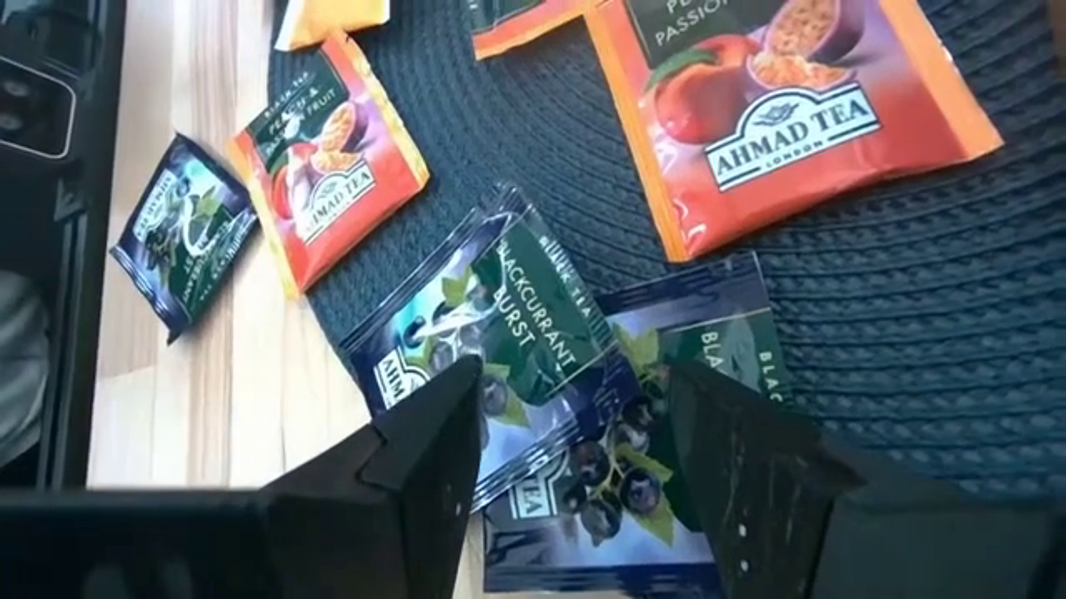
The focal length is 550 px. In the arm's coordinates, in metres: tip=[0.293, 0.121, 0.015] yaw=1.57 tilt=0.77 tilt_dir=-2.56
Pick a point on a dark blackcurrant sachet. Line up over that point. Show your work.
Dark blackcurrant sachet: pixel (553, 373)
Going straight down, the gripper lands at: (609, 395)
Gap right in the picture ≈ -0.012 m
Gap up in the picture ≈ 0.006 m
Picture right, in the arm's axes = (cos(yaw), sin(yaw)) = (cos(1.57), sin(1.57)) = (0.001, 1.000)
Picture up, in the arm's axes = (-sin(yaw), cos(yaw)) = (-1.000, 0.001)
Move = gap right × picture right + gap up × picture up = -0.012 × (0.001, 1.000) + 0.006 × (-1.000, 0.001) = (-0.006, -0.012) m
New position = tip + move = (0.293, 0.121) + (-0.006, -0.012) = (0.287, 0.109) m
Distance to move = √((-0.006)² + (-0.012)²) = 0.013 m
Lined up already (within 0.02 m)? 0.013 < 0.02, so yes
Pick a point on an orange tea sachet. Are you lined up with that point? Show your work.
Orange tea sachet: pixel (793, 100)
Going straight down, the gripper lands at: (609, 395)
Gap right in the picture ≈ 0.044 m
Gap up in the picture ≈ 0.061 m
Picture right, in the arm's axes = (cos(yaw), sin(yaw)) = (cos(1.57), sin(1.57)) = (0.001, 1.000)
Picture up, in the arm's axes = (-sin(yaw), cos(yaw)) = (-1.000, 0.001)
Move = gap right × picture right + gap up × picture up = 0.044 × (0.001, 1.000) + 0.061 × (-1.000, 0.001) = (-0.061, 0.044) m
New position = tip + move = (0.293, 0.121) + (-0.061, 0.044) = (0.232, 0.165) m
Distance to move = √((-0.061)² + 0.044²) = 0.075 m
Lined up (within 0.02 m)? 0.075 ≥ 0.02, so no
